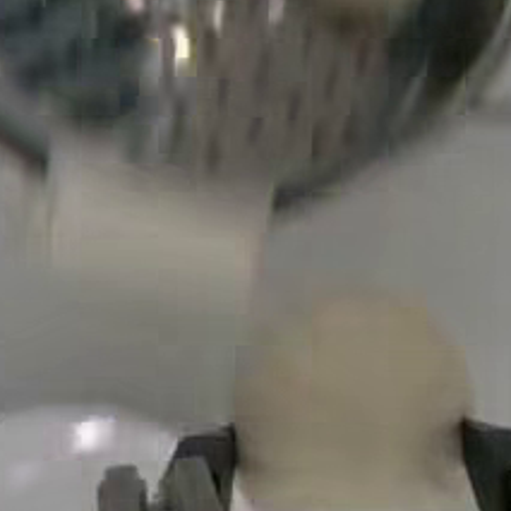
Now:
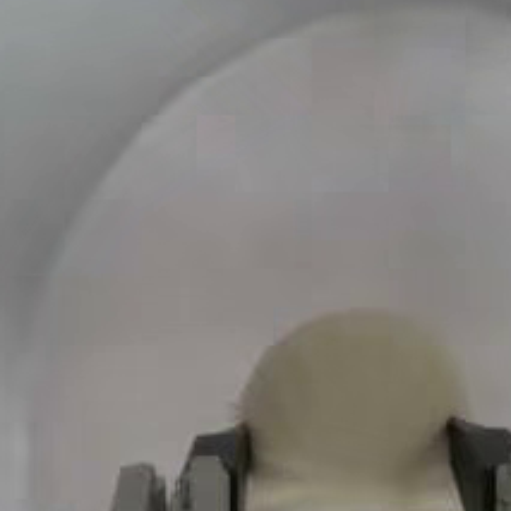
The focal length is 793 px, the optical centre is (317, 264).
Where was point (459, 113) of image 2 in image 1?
[67, 468]
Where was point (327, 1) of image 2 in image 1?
out of view
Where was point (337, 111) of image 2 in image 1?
out of view
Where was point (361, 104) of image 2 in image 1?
out of view
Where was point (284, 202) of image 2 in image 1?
out of view
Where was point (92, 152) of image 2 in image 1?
out of view
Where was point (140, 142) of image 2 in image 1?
out of view
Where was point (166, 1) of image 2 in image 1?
out of view
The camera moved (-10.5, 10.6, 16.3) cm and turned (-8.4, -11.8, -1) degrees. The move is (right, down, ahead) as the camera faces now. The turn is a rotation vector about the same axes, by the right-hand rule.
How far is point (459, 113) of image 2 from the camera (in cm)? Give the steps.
In image 1: (67, 468)
Lens distortion: small
With the camera's turn undone = (67, 468) rotated by (8.4, 11.8, 1) degrees = (240, 339)
Shift in y = 339 - 113 = 226 px
Pixels from centre = 339 - 264 = 75 px
Depth = (focal length · move down - pixels from centre · move ahead) / shift = (793 · 10.6 - 75 · 16.3) / 226 = (8405.8 - 1222.5) / 226 = 7183.3 / 226 = 31.8 cm
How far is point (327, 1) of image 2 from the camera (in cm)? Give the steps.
In image 1: out of view, so can't triangulate
Depth ≈ 31.8 cm
